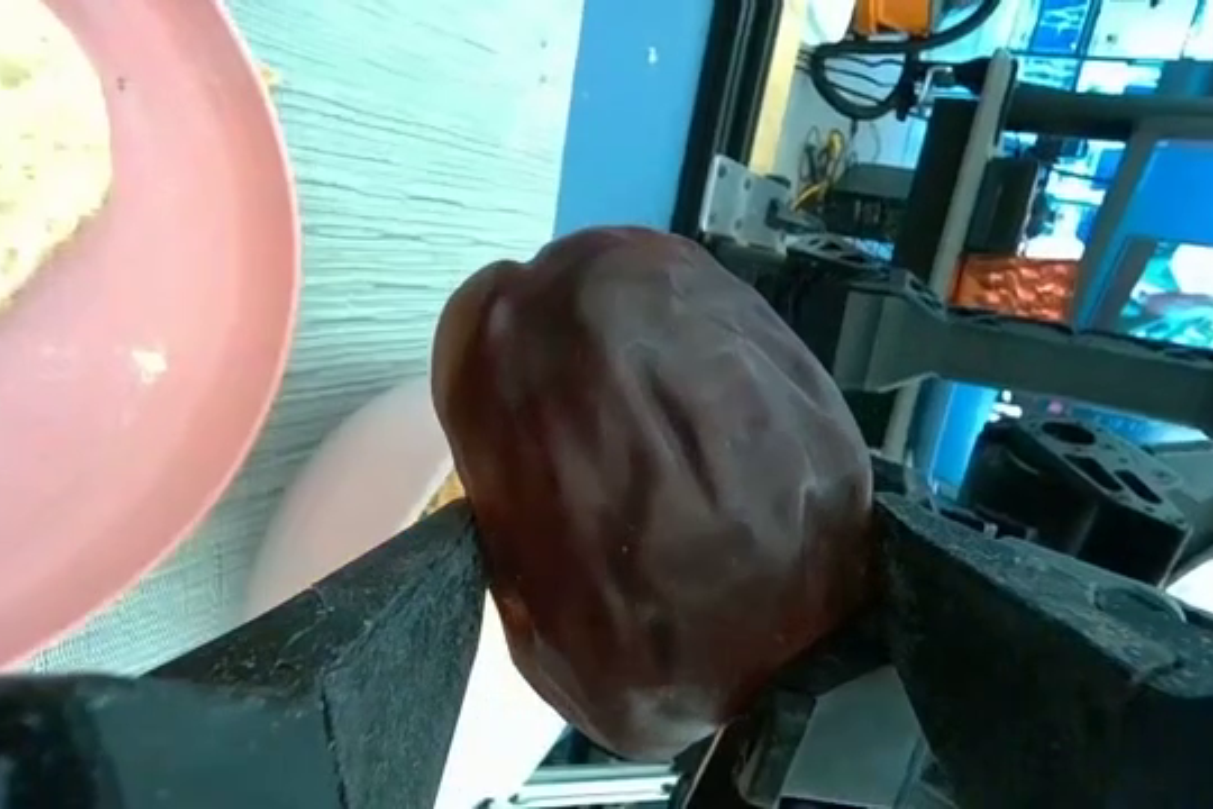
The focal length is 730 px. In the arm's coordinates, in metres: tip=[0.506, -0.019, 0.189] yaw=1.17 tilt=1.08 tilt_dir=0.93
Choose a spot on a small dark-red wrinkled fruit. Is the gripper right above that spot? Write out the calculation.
Small dark-red wrinkled fruit: at (654, 437)
Spot straight below the gripper: (39, 310)
Error right in the picture: about -0.008 m (measured in the arm's xy plane; from this camera angle, the point appears right of the landing spot)
Error up in the picture: about 0.023 m (measured in the arm's xy plane; from this camera angle, the point appears below the landing spot)
Picture right, in the arm's axes = (cos(yaw), sin(yaw)) = (cos(1.17), sin(1.17)) = (0.390, 0.921)
Picture up, in the arm's axes = (-sin(yaw), cos(yaw)) = (-0.921, 0.390)
Move = error right * picture right + error up * picture up = -0.008 * (0.390, 0.921) + 0.023 * (-0.921, 0.390) = (-0.024, 0.002) m
New position = tip + move = (0.506, -0.019) + (-0.024, 0.002) = (0.482, -0.017) m
Distance to move = sqrt((-0.024)^2 + 0.002^2) = 0.024 m
Lined up (within 0.02 m)? 0.024 >= 0.02, so no
